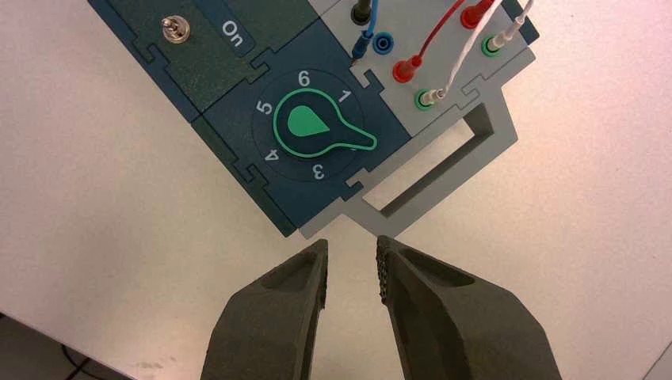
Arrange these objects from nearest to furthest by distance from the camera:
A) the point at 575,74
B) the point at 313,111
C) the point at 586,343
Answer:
the point at 313,111
the point at 575,74
the point at 586,343

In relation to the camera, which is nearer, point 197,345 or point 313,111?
point 313,111

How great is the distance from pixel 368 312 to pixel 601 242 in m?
0.24

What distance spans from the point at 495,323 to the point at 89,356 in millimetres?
398

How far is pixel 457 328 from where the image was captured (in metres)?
0.07

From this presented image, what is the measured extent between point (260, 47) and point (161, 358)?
12.09 inches

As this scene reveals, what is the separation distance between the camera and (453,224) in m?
0.32

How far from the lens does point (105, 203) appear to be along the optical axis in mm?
308

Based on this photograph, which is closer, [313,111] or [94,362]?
[313,111]

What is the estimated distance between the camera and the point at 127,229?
31.1 centimetres

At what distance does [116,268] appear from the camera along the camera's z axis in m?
0.32

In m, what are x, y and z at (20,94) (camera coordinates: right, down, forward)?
(-0.276, -0.082, 0.294)

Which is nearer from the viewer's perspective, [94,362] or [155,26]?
[155,26]

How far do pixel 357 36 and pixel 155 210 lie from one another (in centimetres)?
23.5

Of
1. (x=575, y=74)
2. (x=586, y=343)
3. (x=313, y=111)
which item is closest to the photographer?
(x=313, y=111)

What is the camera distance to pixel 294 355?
68mm

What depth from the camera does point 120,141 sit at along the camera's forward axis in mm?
302

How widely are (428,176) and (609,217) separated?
223 mm

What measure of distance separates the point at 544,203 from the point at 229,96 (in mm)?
298

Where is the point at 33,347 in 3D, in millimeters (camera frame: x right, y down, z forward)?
(-291, 155, 324)

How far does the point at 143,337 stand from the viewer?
0.32 meters

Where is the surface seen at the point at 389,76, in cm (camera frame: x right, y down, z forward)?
(3.6, -7.3, 21.9)

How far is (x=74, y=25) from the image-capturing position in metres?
0.29
